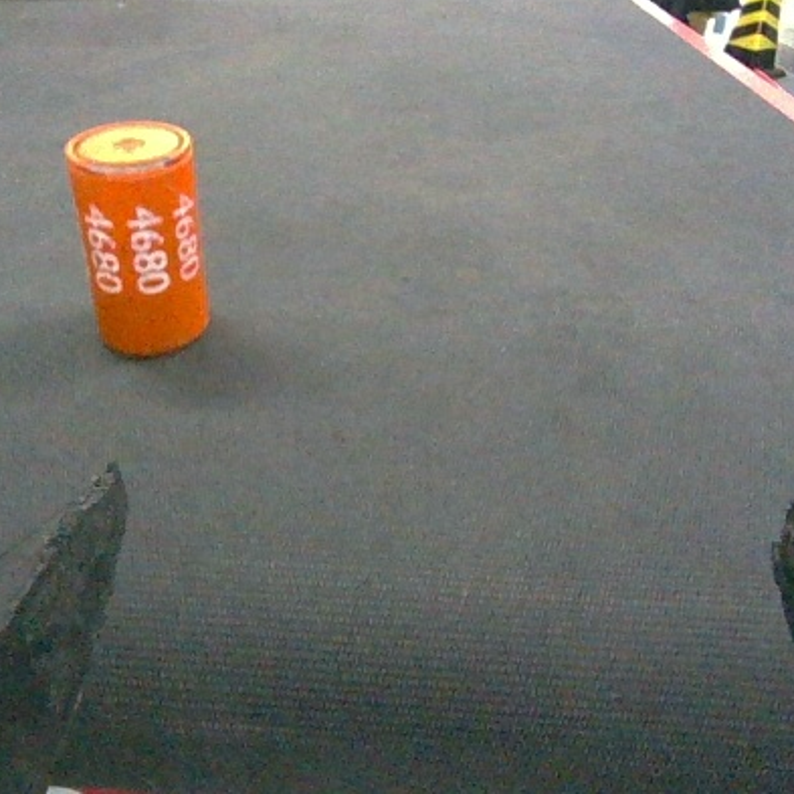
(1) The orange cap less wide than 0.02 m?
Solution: nope
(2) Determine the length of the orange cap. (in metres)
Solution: 0.095 m
